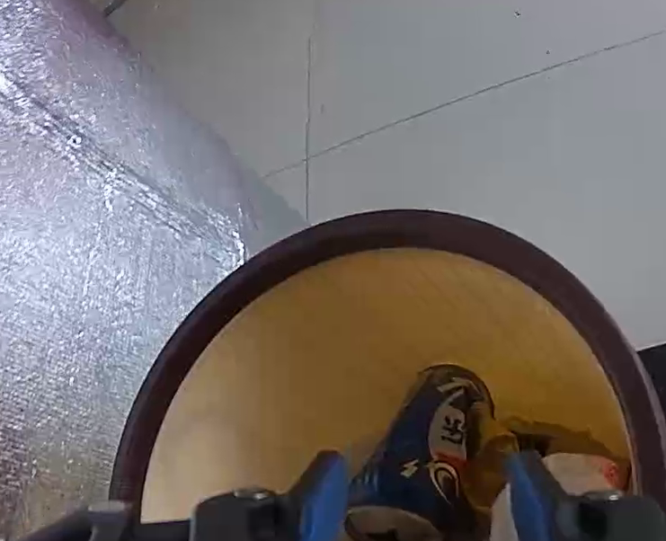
Along the camera's viewing axis, the spot at (308, 327) is 335 mm out.
A straight line from the spot at (243, 124) to the spot at (308, 327) would be 987 mm long.
Of the spot at (602, 89) and the spot at (218, 407), the more remote from the camera is the spot at (602, 89).
Seen from the camera, the spot at (344, 58) lies at a depth of 1193 mm.
The distance between the camera and the spot at (243, 124) comes out to 1258 mm.
From the spot at (344, 58) to the spot at (364, 83) it is 95 mm.
In this image, the depth of the spot at (62, 5) is roughly 465 mm.
The depth of the spot at (364, 83) is 1132 mm.
